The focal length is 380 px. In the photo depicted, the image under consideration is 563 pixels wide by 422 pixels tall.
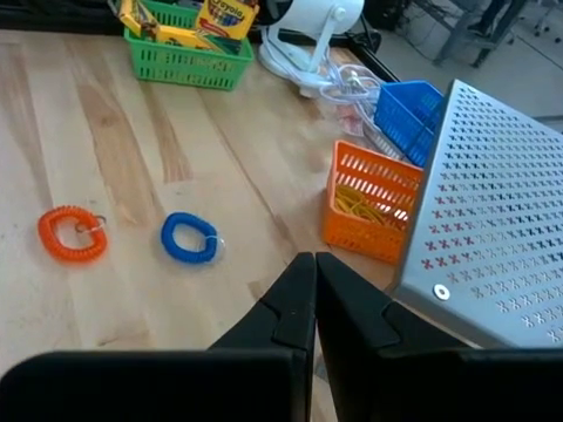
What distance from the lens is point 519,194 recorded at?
308 millimetres

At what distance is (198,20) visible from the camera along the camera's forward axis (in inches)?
20.14

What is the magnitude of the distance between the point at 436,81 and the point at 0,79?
294.0cm

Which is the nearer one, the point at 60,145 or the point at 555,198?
the point at 555,198

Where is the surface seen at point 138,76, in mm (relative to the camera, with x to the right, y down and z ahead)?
(-175, -165, 469)

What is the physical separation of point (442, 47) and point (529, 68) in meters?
1.319

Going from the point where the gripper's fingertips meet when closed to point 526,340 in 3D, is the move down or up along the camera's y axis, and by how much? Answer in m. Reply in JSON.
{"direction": "down", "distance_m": 0.054}

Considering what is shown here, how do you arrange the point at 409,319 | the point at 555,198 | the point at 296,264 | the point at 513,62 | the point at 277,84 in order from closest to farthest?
the point at 409,319 → the point at 296,264 → the point at 555,198 → the point at 277,84 → the point at 513,62

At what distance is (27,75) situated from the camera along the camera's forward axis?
416 millimetres

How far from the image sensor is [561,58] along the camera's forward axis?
4209 mm

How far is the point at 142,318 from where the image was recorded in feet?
0.943

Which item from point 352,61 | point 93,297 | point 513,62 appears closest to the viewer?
point 93,297

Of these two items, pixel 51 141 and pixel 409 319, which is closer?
pixel 409 319

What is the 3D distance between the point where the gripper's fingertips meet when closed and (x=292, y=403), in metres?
0.075

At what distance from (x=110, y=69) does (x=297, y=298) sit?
485mm

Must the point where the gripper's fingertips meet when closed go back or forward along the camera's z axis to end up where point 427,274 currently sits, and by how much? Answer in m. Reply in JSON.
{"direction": "forward", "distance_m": 0.109}

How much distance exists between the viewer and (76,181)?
34.7 cm

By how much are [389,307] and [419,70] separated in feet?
10.278

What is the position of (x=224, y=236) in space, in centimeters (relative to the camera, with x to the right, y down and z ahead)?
(-5.3, 2.4, 35.9)

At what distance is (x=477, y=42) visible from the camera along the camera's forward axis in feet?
10.553

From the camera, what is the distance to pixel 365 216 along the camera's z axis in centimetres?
42.8

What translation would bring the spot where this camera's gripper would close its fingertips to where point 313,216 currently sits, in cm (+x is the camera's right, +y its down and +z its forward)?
(2.3, -1.2, 30.4)

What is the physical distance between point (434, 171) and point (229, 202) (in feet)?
0.646

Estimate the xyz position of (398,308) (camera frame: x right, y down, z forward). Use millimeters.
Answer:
(22, 19, 72)

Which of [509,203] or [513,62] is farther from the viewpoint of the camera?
[513,62]

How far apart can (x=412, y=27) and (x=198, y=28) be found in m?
3.193

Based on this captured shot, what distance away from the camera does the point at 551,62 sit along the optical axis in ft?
13.134
